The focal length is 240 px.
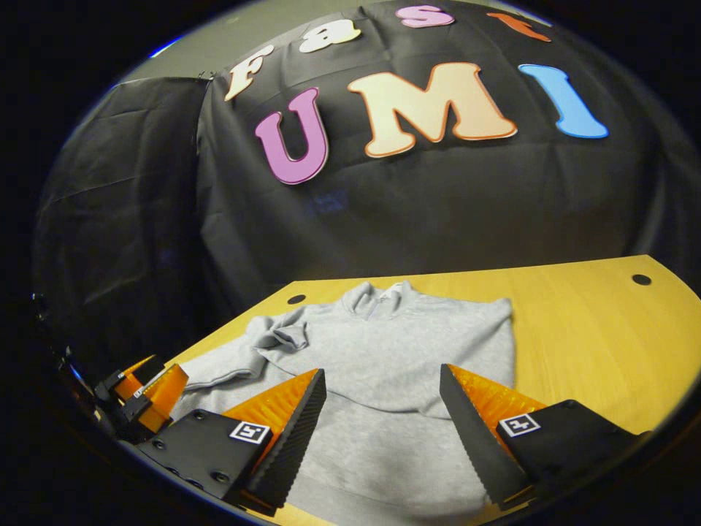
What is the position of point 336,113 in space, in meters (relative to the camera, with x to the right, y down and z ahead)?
(-0.056, -0.459, 0.514)

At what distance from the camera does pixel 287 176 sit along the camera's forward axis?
0.653m

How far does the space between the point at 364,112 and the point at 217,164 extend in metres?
0.616

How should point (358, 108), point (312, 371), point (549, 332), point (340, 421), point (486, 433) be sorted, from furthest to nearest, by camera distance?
point (358, 108)
point (549, 332)
point (340, 421)
point (312, 371)
point (486, 433)

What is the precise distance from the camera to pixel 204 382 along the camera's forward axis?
0.883 feet

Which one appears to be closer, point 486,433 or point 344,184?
point 486,433

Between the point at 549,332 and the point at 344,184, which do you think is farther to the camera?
the point at 344,184

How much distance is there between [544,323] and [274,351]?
44.1cm

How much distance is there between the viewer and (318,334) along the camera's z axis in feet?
1.317

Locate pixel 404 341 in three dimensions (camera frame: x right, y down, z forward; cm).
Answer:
(7.6, 13.1, 31.9)

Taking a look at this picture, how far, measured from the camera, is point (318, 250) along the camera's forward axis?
72.9 centimetres

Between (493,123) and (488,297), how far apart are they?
453mm

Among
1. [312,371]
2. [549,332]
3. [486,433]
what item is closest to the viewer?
[486,433]

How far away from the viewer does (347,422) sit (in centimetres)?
19.6

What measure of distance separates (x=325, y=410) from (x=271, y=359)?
15.0 cm

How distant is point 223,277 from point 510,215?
3.483 feet

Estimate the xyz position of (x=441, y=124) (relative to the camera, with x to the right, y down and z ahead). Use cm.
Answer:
(19.6, -37.0, 42.4)

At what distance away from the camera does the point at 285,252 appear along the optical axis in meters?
0.791

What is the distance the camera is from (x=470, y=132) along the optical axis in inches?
15.90

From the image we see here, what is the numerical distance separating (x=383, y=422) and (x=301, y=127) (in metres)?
0.757

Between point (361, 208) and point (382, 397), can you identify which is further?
point (361, 208)

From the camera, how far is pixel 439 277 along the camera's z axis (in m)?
0.564

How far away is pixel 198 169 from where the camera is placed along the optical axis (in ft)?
2.594
